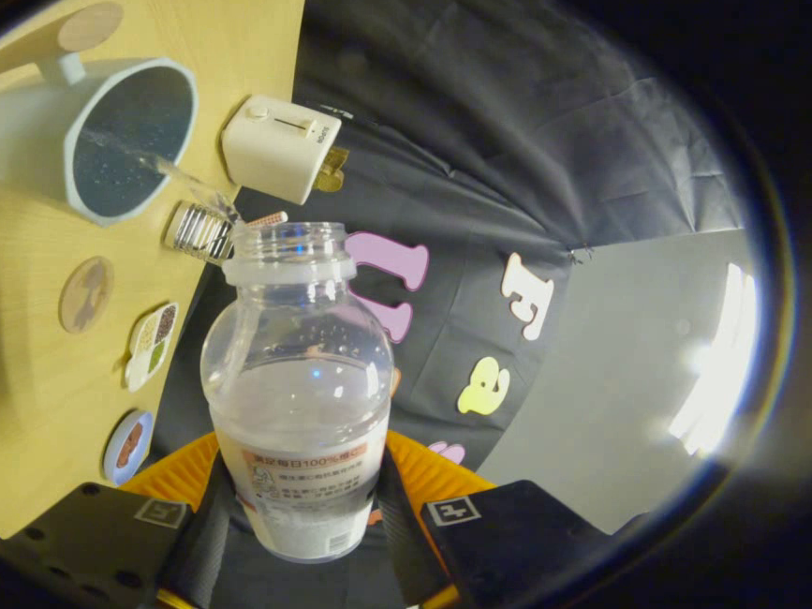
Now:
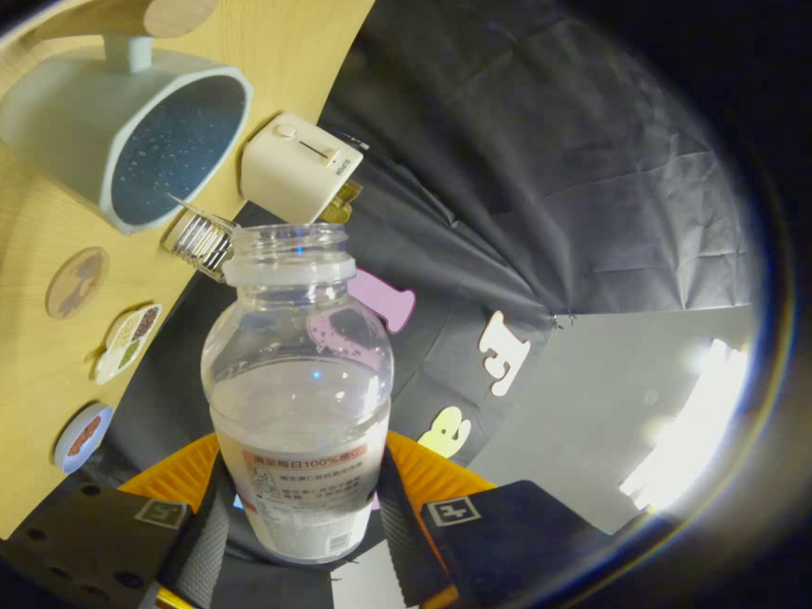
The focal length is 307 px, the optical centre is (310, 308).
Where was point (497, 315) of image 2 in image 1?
[514, 257]
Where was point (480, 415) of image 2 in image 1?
[517, 362]
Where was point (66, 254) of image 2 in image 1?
[69, 268]
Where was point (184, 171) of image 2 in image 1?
[155, 162]
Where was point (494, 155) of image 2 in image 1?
[473, 101]
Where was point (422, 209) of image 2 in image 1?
[416, 164]
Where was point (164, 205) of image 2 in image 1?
[139, 197]
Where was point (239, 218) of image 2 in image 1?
[236, 205]
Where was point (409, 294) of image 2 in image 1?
[421, 249]
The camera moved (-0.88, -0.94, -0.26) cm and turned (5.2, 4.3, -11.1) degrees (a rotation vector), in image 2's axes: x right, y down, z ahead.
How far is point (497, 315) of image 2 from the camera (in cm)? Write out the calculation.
Same point in image 1: (514, 257)
Lens distortion: too large to triangulate
Depth by eye ≈ 108.4 cm
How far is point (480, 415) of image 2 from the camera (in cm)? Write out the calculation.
Same point in image 1: (517, 362)
Lens distortion: too large to triangulate
Depth by eye ≈ 109.0 cm
